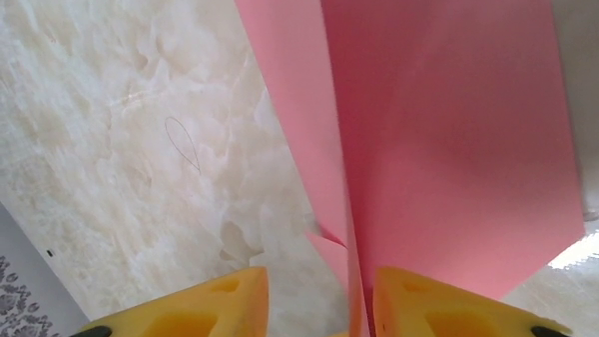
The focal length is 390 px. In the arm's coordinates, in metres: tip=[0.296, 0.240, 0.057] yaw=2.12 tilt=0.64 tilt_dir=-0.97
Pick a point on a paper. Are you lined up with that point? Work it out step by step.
Paper: pixel (451, 137)
Spot straight below the gripper: (407, 193)
Error right in the image ≈ 0.010 m
Error up in the image ≈ 0.023 m
Image right, in the arm's axes = (cos(yaw), sin(yaw)) = (cos(2.12), sin(2.12)) = (-0.522, 0.853)
Image up, in the arm's axes = (-sin(yaw), cos(yaw)) = (-0.853, -0.522)
Move = error right × image right + error up × image up = 0.010 × (-0.522, 0.853) + 0.023 × (-0.853, -0.522) = (-0.025, -0.003) m
Goal = tip + move = (0.296, 0.240) + (-0.025, -0.003) = (0.271, 0.237) m
Distance to move = √((-0.025)² + (-0.003)²) = 0.025 m
Lined up (within 0.02 m)? 0.025 ≥ 0.02, so no
